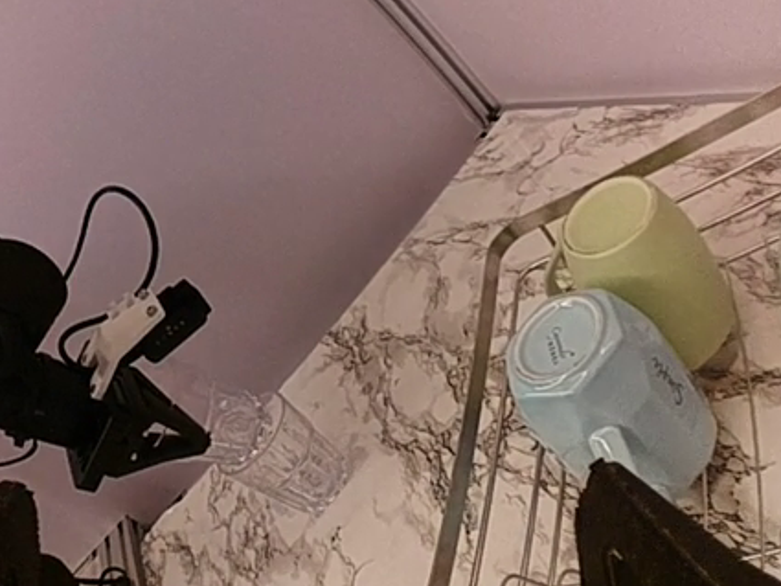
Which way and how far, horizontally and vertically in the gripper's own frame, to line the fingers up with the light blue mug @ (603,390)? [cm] Aligning the claw with the light blue mug @ (603,390) in the gripper frame takes 12.6 cm to the right and 8.5 cm down.
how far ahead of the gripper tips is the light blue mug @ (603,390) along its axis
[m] The approach depth from the fingertips to the light blue mug @ (603,390) is about 0.114 m.
